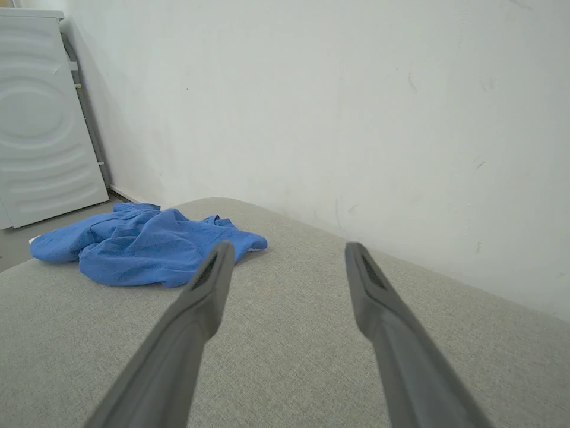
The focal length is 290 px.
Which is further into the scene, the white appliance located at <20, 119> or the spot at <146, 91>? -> I'd go with the white appliance located at <20, 119>.
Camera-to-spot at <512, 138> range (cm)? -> It's 36.8 cm away.
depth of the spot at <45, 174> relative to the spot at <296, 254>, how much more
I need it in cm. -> Roughly 108.0 cm.
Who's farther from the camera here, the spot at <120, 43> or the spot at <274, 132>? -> My answer is the spot at <120, 43>.
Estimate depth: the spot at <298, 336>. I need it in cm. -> 27.0 cm, roughly.
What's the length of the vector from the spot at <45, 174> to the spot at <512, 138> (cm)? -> My estimate is 189.2 cm.
